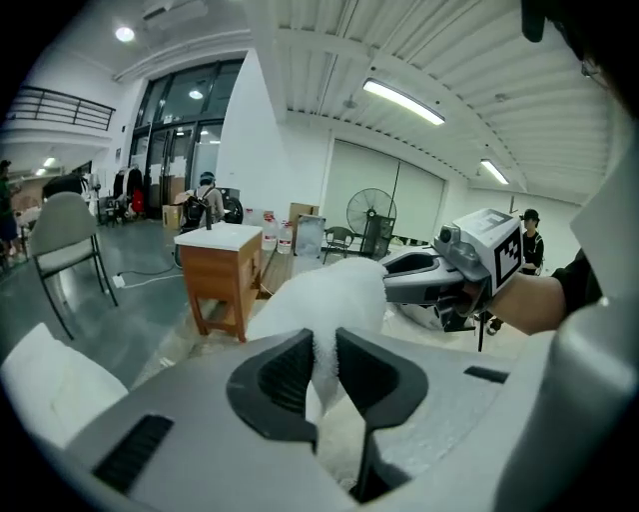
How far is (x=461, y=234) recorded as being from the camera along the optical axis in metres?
0.151

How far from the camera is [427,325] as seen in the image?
1.413 m

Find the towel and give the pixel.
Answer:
(324, 295)

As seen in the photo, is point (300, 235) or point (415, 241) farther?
point (415, 241)

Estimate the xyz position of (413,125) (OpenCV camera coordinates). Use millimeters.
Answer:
(1794, -2458, 2117)

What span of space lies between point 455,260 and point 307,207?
127.93 inches

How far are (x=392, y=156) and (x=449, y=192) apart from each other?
2.180 m

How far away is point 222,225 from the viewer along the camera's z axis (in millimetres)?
1161

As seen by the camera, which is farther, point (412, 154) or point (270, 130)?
point (412, 154)

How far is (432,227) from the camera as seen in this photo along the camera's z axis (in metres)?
4.035

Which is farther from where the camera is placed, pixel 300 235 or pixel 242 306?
pixel 300 235

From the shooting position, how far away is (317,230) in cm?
288.8

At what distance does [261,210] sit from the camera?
2806mm

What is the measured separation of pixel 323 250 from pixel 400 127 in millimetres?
3180

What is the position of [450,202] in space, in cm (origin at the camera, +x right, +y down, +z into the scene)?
(394.3, -153.0, 362.8)

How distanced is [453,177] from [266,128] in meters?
5.269

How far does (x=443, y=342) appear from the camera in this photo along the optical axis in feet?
3.963

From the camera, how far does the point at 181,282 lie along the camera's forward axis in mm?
1026
